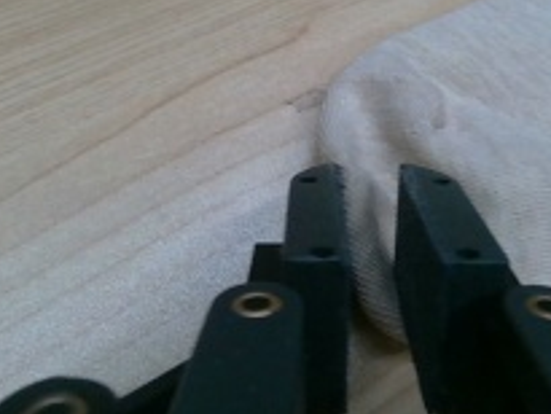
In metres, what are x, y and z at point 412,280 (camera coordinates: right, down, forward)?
(0.020, 0.011, 0.084)

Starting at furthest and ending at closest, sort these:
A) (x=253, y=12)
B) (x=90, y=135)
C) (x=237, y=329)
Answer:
(x=253, y=12)
(x=90, y=135)
(x=237, y=329)

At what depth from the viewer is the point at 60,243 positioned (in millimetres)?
113

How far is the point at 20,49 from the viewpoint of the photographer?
135 millimetres

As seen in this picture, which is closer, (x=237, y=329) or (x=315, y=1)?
(x=237, y=329)

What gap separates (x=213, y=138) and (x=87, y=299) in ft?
0.137

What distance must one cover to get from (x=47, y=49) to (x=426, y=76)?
86 millimetres

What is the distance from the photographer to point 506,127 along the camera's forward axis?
0.372 feet

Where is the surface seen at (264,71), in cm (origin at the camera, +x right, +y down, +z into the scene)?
(-0.2, -3.2, 13.7)

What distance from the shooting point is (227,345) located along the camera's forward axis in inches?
2.49

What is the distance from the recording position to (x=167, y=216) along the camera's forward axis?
0.384 ft

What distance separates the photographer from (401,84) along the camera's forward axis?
0.376 feet

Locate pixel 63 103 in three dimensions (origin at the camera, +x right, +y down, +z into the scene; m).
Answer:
(-0.046, -0.023, 0.129)

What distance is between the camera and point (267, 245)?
0.300 ft

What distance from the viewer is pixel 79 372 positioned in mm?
102

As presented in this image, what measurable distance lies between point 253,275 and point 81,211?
48 mm

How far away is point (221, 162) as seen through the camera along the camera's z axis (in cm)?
12.4

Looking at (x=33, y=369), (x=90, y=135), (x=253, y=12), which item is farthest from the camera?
(x=253, y=12)

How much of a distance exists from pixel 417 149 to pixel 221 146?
0.140 ft

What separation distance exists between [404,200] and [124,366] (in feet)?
0.183

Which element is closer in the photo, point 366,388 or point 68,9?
point 366,388

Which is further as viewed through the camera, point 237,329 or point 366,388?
point 366,388

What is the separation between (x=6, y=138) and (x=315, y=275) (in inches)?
3.25
